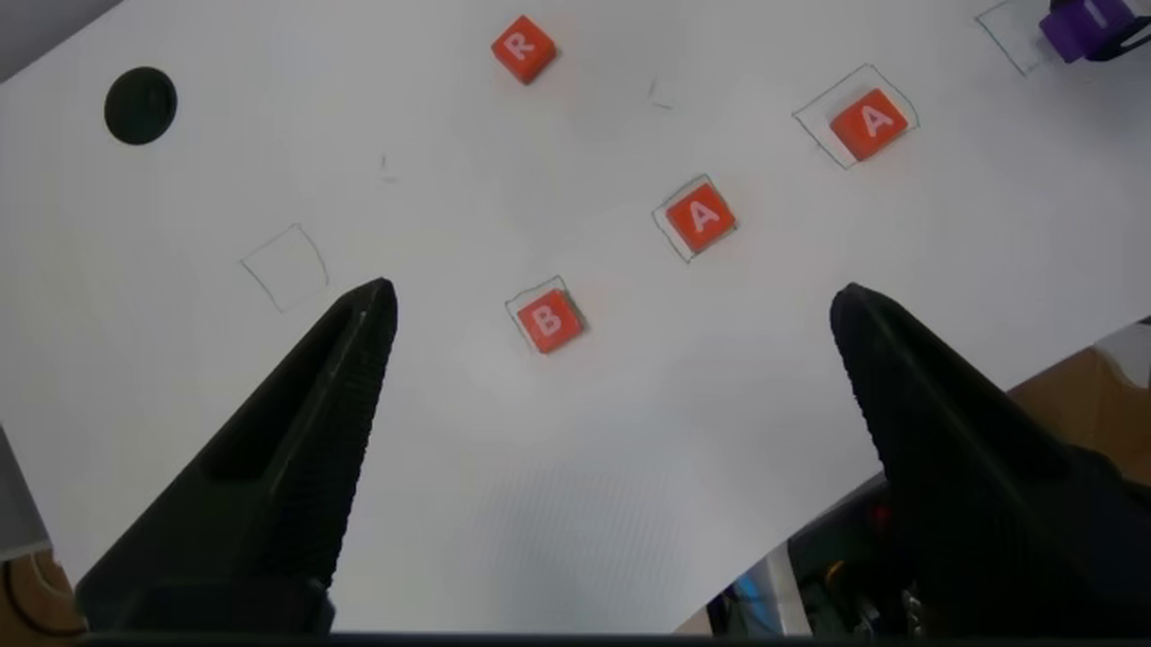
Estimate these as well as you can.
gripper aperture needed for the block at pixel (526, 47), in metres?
0.032 m.
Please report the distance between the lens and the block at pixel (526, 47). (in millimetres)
371 mm.
